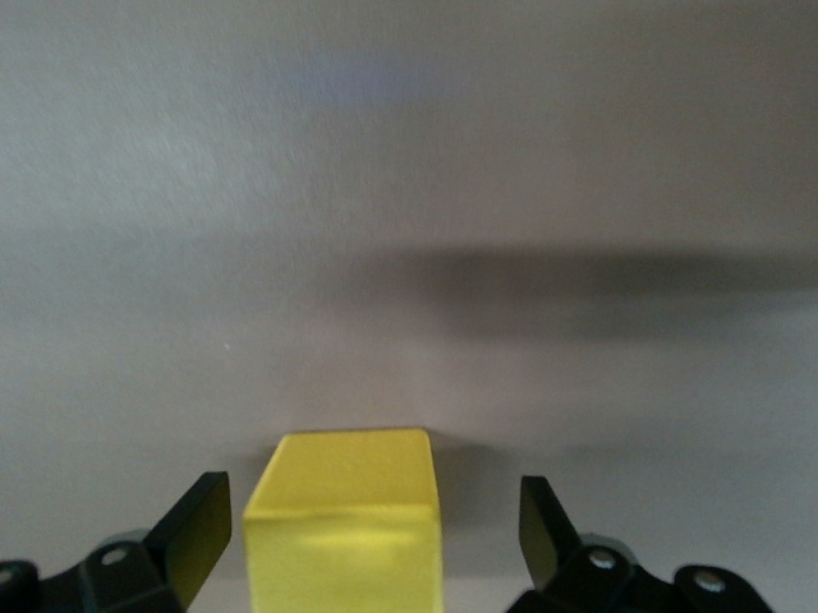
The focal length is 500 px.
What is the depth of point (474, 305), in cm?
16.3
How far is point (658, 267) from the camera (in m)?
0.16
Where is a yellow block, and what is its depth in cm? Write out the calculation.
Pixel: (341, 514)
Edges: (243, 521), (439, 521)
Span in pixels = 439 - 243 = 196 px
True span ≈ 4.8 cm
Depth = focal length * true span / span in pixels = 500 * 4.8 / 196 = 12.2 cm
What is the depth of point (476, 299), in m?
0.16
